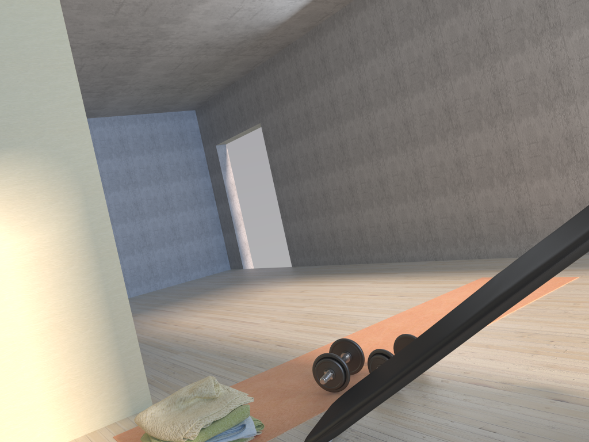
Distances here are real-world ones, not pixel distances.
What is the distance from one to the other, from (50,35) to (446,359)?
2.42 m

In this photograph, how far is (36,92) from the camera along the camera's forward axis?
2408 mm

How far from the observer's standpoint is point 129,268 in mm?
7761

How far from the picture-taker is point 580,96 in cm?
367

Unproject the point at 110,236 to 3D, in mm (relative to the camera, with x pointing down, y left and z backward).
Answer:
(79, 915, -2532)

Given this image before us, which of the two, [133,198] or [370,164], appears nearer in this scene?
[370,164]

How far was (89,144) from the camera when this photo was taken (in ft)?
8.26

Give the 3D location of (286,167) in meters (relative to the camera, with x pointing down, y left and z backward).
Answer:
(-0.72, 0.11, -6.80)

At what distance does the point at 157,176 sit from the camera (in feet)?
26.7

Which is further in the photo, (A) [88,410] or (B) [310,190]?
(B) [310,190]

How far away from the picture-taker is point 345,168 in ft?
19.2

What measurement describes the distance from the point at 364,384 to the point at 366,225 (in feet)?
13.7

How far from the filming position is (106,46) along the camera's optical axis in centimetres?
505

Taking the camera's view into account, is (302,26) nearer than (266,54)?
Yes

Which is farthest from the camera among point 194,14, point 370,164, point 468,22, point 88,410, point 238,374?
point 370,164

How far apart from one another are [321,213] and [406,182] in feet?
4.87

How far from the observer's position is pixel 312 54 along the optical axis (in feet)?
19.5

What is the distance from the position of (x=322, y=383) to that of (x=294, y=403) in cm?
17

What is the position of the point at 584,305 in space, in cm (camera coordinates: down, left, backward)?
(44, -152, -267)

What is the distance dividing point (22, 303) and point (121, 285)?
1.45 feet

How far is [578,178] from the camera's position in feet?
12.4

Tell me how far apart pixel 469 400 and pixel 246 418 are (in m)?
0.83

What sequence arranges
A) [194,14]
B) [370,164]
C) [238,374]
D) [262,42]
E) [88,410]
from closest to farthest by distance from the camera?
1. [88,410]
2. [238,374]
3. [194,14]
4. [370,164]
5. [262,42]
